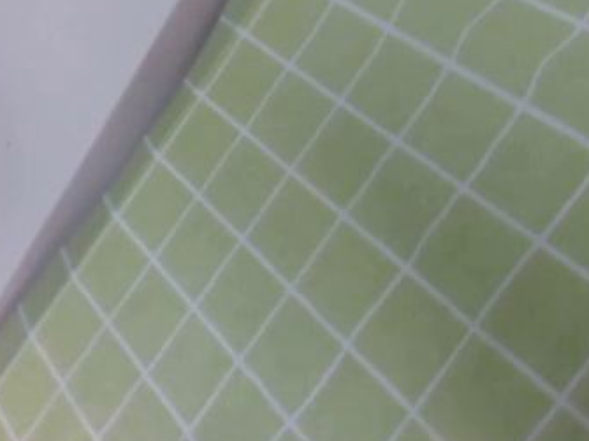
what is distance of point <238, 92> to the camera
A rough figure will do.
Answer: 56 centimetres
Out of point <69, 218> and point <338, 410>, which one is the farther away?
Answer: point <69, 218>
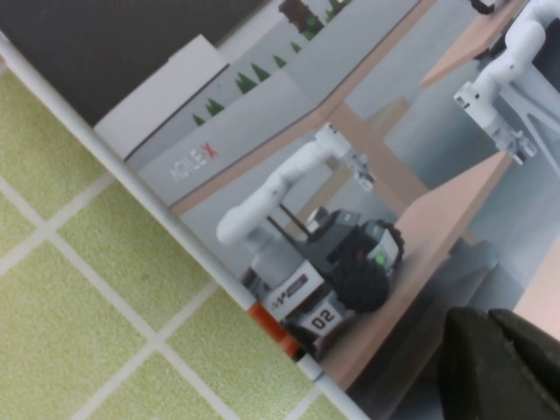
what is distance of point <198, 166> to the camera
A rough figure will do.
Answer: 13 centimetres
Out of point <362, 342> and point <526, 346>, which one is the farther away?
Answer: point <362, 342>
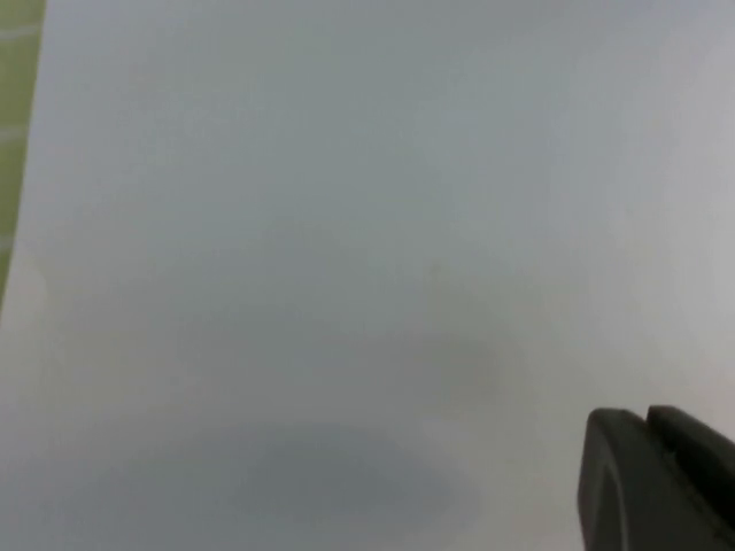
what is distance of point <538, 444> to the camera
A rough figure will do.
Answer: 20 centimetres
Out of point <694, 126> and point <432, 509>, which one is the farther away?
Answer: point <694, 126>
